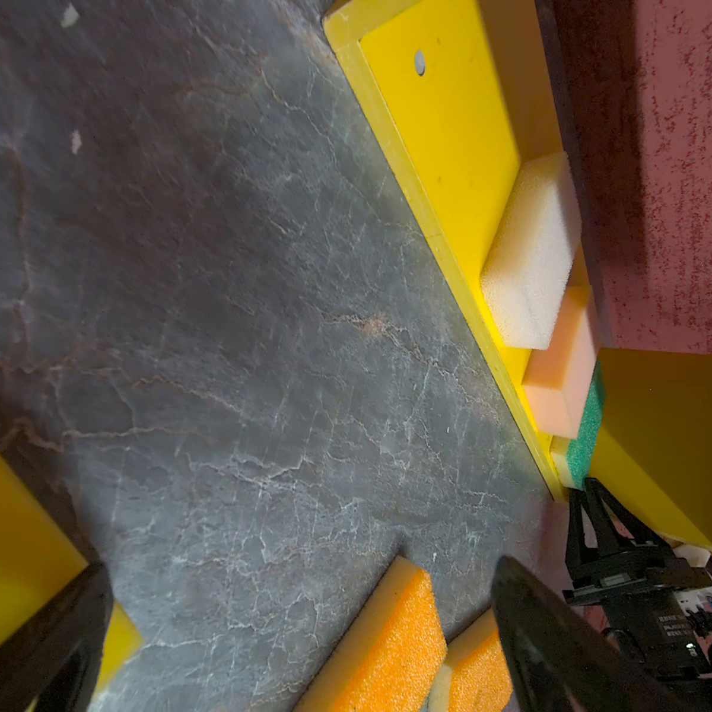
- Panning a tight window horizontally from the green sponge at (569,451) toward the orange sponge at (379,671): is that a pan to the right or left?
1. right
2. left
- 2.
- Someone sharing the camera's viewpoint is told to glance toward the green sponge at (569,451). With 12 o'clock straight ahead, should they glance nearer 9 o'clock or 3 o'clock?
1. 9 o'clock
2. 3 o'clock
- 2.
